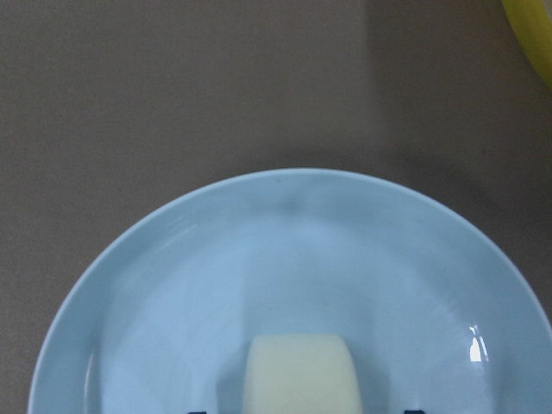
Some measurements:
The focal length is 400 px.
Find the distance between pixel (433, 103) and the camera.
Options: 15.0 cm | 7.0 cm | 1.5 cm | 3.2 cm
15.0 cm
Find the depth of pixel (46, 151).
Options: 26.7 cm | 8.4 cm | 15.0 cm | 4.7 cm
15.0 cm
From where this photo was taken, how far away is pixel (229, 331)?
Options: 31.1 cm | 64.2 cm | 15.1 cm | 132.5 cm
15.1 cm
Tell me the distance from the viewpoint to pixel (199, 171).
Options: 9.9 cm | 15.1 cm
15.1 cm
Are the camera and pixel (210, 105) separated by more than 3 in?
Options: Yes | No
Yes
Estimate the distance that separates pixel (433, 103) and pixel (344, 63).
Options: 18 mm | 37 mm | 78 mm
37 mm
